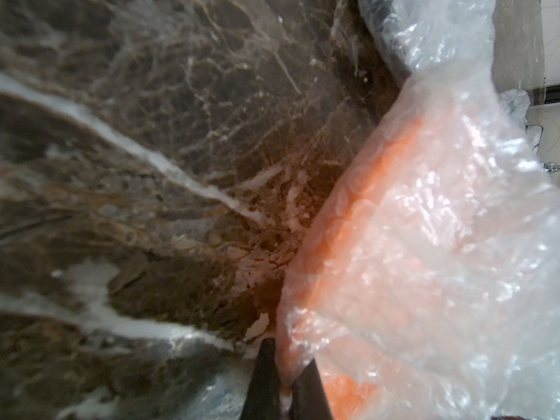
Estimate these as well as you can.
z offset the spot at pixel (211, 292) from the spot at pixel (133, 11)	2.3 centimetres
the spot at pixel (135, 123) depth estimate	6.8 centimetres
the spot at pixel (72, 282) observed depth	6.3 centimetres
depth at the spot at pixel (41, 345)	6.1 centimetres
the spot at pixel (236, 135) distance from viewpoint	8.8 centimetres
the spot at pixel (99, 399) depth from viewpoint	7.0 centimetres
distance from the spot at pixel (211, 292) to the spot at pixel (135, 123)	5.4 centimetres
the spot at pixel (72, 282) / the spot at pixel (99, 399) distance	3.2 centimetres
